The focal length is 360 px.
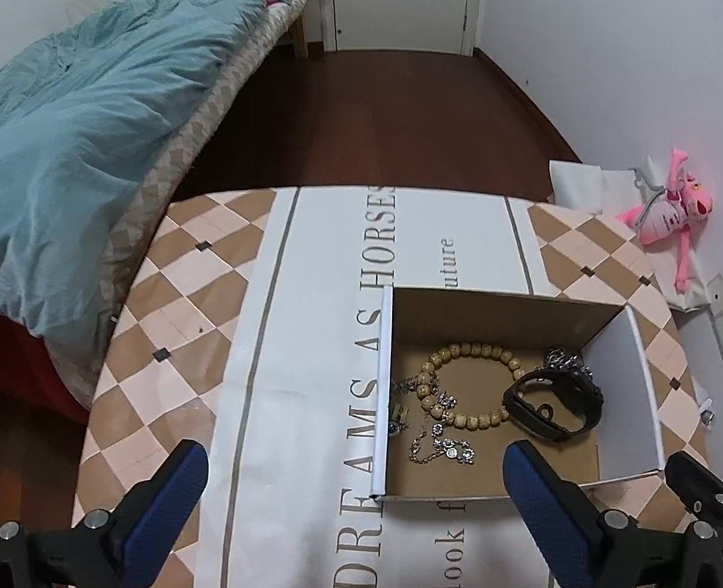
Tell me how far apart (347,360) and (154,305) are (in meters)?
0.185

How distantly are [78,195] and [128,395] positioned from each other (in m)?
0.205

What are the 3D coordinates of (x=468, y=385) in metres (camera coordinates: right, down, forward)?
(0.078, 0.064, 0.248)

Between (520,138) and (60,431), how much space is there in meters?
1.824

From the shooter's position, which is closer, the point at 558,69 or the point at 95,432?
the point at 95,432

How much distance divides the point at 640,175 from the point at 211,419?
109.0 cm

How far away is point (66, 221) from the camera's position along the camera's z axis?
253mm

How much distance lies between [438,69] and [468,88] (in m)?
0.285

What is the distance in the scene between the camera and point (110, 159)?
319mm

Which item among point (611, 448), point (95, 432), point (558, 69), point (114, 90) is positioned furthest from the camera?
point (558, 69)

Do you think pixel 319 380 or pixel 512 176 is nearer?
pixel 319 380

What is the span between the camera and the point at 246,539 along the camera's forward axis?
7.29 inches

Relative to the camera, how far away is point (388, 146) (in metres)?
1.206

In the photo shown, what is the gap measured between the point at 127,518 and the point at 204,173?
50.61 inches

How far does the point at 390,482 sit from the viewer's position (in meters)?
0.209

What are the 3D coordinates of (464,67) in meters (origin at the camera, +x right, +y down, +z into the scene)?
(0.604, -1.354, 1.776)

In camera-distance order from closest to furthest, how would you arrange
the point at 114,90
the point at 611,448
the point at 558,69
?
the point at 611,448
the point at 114,90
the point at 558,69

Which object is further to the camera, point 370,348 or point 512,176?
point 512,176

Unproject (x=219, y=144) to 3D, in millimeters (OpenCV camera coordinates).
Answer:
(-542, -595, 1249)

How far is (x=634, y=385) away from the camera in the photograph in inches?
7.28

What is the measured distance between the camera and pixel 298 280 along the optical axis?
30.3 centimetres

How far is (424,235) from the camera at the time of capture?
33.3cm

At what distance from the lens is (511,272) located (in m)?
0.310
